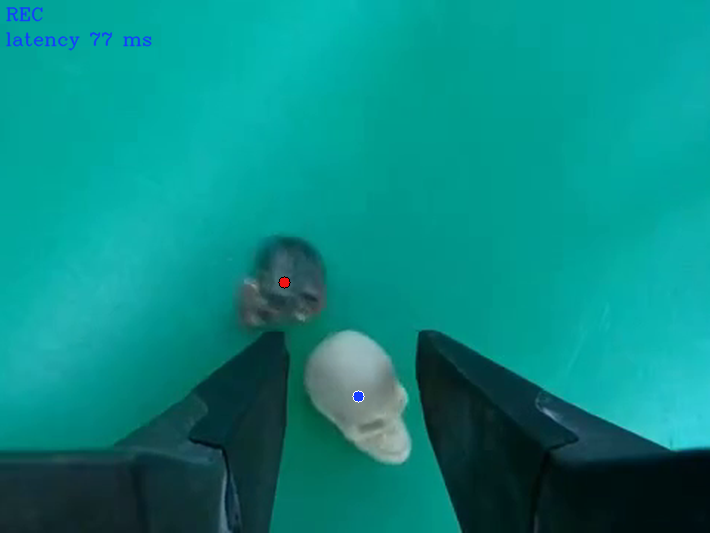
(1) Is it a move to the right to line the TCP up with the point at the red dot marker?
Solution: no
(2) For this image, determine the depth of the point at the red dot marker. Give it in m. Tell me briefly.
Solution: Around 0.112 m.
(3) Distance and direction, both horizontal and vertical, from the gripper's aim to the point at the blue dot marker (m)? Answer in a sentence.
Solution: Move the gripper 0.001 m to the right and 0.006 m down.
